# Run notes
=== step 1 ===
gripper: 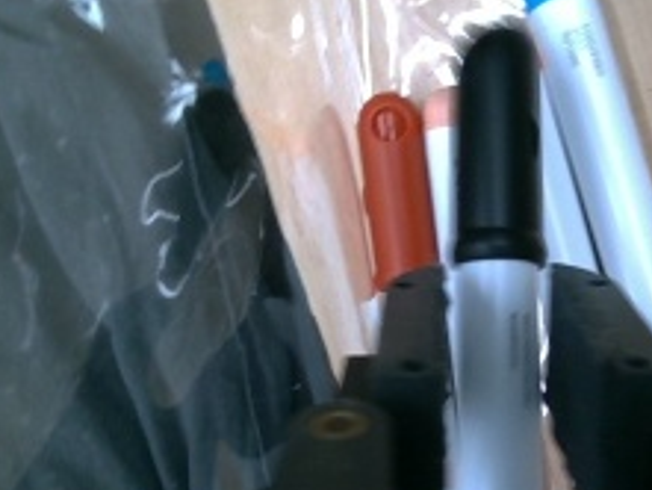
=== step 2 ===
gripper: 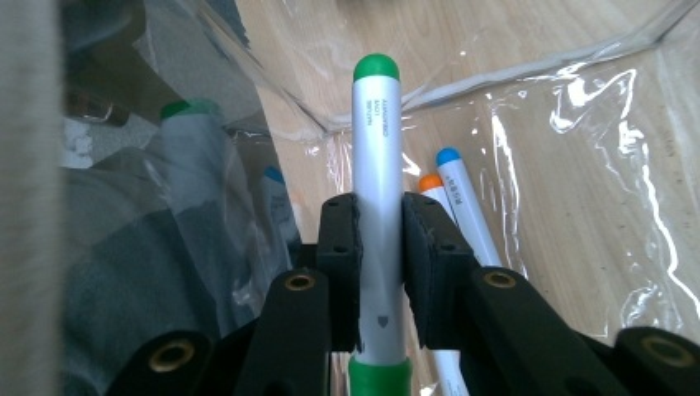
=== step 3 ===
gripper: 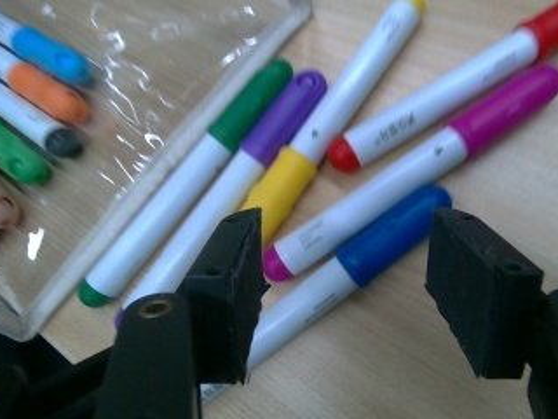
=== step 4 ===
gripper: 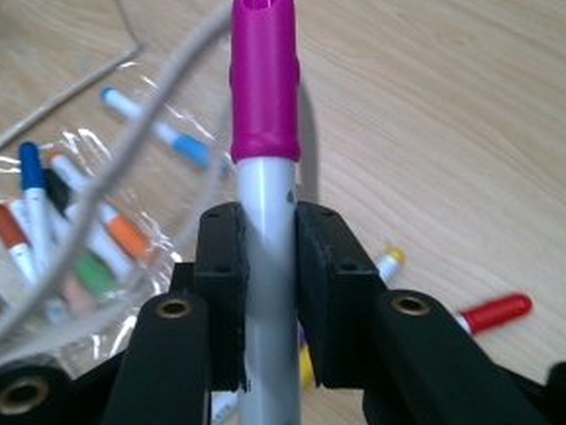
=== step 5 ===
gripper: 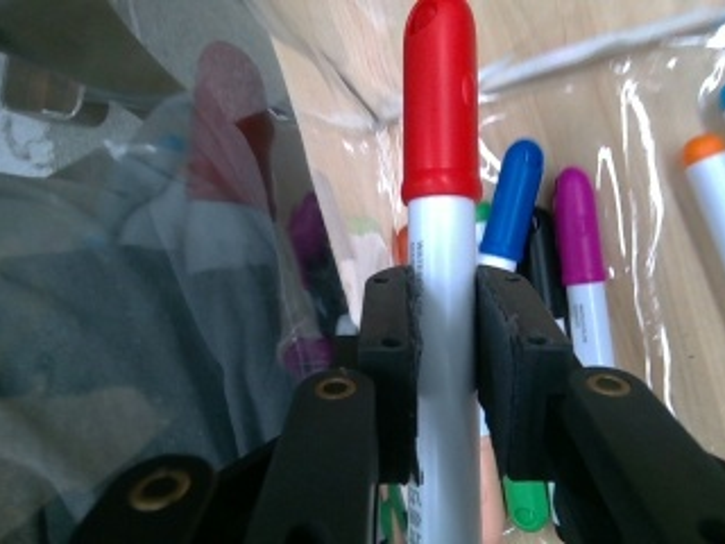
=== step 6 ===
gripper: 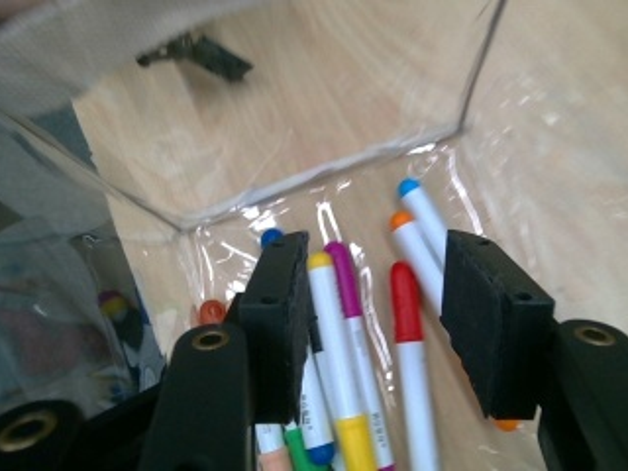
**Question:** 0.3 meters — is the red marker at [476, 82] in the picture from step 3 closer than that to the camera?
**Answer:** yes

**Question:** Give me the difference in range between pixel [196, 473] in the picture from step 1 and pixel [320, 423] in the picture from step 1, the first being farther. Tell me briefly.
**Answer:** I'd say 0.155 meters.

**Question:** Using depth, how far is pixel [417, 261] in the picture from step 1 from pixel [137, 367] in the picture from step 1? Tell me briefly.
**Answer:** I get 0.121 meters.

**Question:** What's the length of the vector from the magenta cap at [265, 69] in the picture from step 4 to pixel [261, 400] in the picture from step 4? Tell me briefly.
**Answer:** It comes to 0.072 meters.

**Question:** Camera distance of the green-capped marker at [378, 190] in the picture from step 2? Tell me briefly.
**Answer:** Close to 0.108 meters.

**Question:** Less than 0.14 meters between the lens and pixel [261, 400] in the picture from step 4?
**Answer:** yes

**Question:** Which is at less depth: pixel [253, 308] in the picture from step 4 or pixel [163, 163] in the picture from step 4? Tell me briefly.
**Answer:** Pixel [253, 308] in the picture from step 4 is the nearer one.

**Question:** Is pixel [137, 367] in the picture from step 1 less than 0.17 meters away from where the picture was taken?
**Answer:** no

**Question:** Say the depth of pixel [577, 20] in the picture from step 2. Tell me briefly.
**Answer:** The camera is 0.213 meters from pixel [577, 20] in the picture from step 2.

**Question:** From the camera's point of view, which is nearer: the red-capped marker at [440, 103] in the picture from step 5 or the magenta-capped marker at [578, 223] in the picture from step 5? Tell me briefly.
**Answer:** The closer one is the red-capped marker.

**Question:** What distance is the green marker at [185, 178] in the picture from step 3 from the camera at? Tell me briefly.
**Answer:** 0.167 meters.

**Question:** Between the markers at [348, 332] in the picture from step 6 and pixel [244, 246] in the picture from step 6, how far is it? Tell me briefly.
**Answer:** Just about 0.089 meters.

